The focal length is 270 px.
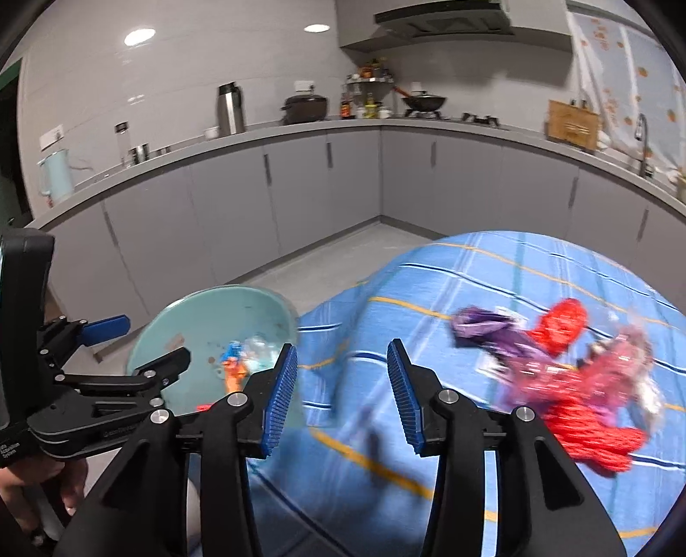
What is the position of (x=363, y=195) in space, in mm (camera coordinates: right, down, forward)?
(139, -555, 1736)

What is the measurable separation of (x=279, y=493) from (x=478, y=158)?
154.4cm

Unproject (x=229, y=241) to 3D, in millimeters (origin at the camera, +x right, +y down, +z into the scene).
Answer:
(-556, -182, 1226)

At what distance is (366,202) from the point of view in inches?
70.35

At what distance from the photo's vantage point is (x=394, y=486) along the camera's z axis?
0.125 metres

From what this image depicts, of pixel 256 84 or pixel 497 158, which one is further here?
pixel 256 84

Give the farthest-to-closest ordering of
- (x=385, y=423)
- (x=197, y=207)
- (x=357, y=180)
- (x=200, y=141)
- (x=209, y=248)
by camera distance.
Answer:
(x=357, y=180)
(x=200, y=141)
(x=209, y=248)
(x=197, y=207)
(x=385, y=423)

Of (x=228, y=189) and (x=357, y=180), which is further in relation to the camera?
(x=357, y=180)

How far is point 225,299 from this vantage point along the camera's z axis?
358 millimetres

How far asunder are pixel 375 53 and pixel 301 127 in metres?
1.453

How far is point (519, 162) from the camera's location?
104.2 centimetres

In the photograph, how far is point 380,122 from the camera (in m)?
1.524

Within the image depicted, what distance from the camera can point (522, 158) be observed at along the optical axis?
3.351ft

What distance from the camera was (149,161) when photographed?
78.6cm

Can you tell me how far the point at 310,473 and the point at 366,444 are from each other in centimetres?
5.6

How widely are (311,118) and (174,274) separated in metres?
1.205

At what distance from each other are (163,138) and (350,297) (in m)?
1.546

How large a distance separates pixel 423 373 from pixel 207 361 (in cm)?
39.7

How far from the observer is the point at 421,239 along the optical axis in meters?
1.742

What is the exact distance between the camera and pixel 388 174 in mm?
1718

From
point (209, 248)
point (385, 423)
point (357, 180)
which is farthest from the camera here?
point (357, 180)

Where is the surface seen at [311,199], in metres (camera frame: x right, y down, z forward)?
(-0.177, -0.450, 1.467)

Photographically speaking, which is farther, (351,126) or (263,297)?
(351,126)
